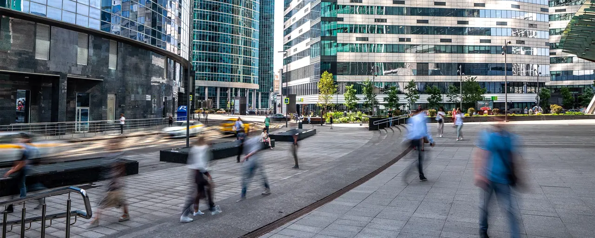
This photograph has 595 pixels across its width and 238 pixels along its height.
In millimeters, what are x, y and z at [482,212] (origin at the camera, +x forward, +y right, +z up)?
(5605, 2698, -1364)

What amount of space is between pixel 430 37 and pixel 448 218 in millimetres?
70019

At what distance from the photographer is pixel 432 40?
71438mm

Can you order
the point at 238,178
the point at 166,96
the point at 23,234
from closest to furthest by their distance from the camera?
the point at 23,234 → the point at 238,178 → the point at 166,96

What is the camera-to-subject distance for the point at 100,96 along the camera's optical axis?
33781 millimetres

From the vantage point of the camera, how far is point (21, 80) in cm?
2878

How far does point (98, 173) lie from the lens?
11.5 metres

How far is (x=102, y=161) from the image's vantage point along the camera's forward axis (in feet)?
41.0

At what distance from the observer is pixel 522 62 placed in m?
74.8

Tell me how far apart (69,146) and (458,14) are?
6879cm

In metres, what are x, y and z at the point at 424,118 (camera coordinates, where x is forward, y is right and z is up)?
(10.12, 3.33, 0.02)

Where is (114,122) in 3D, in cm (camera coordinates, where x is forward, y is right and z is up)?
(3375, -1604, -31)

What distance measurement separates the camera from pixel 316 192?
9.43 metres

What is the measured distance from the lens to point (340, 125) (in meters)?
45.3

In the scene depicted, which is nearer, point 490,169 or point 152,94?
point 490,169

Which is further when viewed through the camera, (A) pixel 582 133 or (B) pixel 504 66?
(B) pixel 504 66

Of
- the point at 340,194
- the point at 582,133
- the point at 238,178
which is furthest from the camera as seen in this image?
the point at 582,133

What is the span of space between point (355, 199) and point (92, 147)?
1885 cm

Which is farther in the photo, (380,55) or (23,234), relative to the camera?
(380,55)

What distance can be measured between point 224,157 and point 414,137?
9.56m

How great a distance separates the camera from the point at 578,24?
2142 cm

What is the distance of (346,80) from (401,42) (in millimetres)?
12312

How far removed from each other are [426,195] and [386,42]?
65474mm
